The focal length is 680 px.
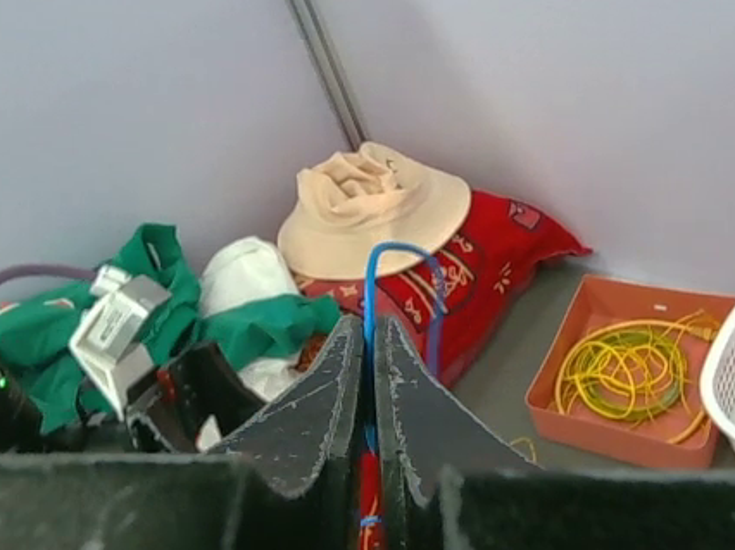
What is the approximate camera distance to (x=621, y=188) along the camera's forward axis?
0.81 meters

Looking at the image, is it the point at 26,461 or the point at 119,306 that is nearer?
the point at 26,461

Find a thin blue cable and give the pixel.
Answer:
[370,287]

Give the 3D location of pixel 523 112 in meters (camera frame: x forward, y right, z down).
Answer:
(0.831, 0.195, -0.203)

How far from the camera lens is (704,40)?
0.62 meters

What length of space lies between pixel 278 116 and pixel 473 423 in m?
0.93

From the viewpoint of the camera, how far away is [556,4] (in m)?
0.70

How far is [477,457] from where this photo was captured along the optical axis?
0.249 ft

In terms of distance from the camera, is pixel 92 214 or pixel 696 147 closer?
pixel 696 147

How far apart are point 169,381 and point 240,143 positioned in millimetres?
587

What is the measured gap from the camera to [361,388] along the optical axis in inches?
4.09

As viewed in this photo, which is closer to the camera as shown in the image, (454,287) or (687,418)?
(687,418)

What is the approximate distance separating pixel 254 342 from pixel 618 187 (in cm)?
47.2

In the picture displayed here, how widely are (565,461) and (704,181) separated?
0.34m

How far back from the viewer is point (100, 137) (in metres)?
0.80

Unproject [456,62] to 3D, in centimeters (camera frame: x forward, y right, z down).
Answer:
(84.6, 11.3, -27.1)

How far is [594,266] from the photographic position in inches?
36.24

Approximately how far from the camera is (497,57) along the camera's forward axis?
0.80 metres
